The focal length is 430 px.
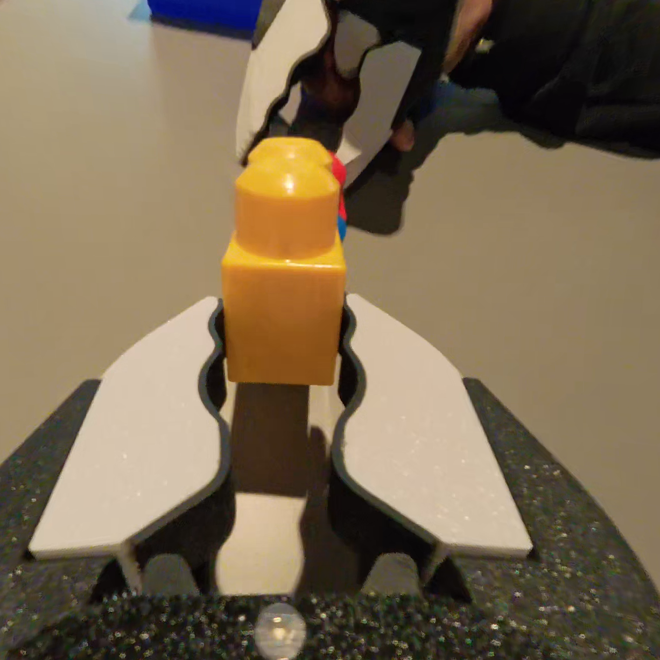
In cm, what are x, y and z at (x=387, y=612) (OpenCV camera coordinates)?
(0.7, 3.4, 5.2)

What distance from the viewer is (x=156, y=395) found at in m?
0.086

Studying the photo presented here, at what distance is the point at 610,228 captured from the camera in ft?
1.034

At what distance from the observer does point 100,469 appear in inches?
2.72

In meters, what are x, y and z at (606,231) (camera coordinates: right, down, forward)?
(0.180, -0.065, 0.312)

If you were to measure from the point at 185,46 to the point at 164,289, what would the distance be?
0.837ft

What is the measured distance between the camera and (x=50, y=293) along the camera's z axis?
0.203 meters

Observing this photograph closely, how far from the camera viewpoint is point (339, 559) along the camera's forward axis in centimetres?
16.6

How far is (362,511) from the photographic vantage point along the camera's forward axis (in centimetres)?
7.0

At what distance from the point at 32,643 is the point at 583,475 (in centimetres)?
22.1

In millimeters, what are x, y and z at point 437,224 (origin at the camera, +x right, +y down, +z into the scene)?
(65, -66, 286)

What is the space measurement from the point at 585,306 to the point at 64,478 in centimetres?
27.9

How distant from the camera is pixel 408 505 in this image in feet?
0.230

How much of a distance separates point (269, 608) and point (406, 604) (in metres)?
0.017

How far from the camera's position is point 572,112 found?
1.179ft

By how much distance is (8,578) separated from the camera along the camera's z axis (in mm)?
53

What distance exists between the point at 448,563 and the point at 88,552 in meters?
0.052
